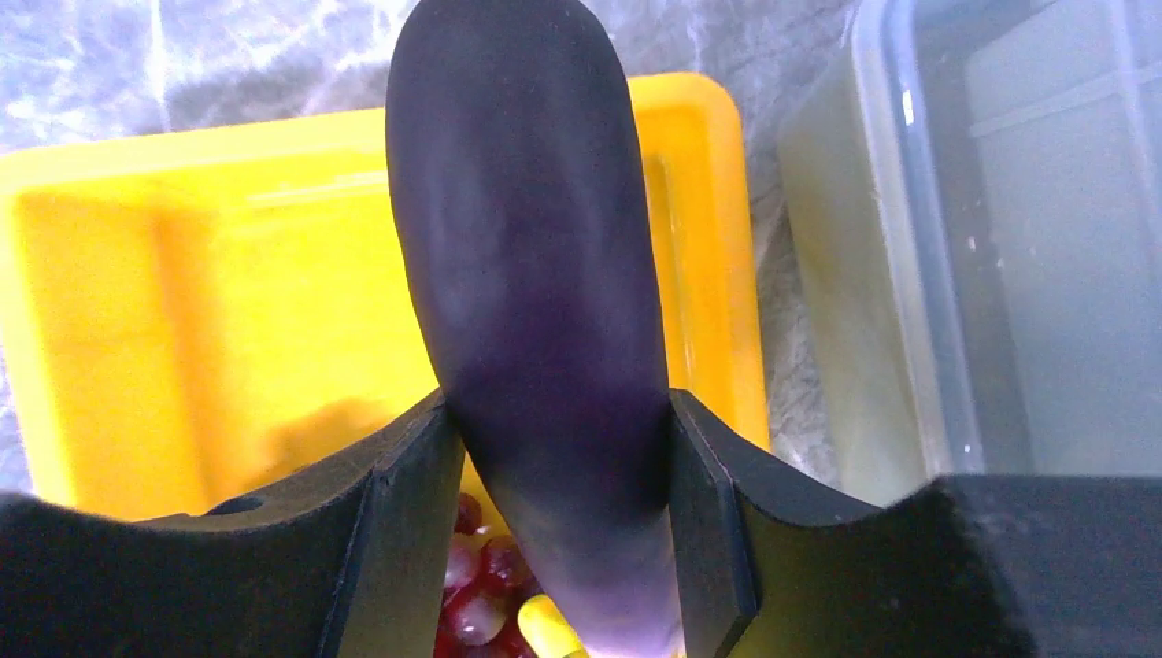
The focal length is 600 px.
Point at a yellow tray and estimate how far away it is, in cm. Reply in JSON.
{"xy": [215, 355], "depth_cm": 25.3}
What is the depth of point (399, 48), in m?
0.105
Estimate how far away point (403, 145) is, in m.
0.104
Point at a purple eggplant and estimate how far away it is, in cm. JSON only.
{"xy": [514, 156], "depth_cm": 9.8}
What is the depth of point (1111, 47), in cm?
11.5
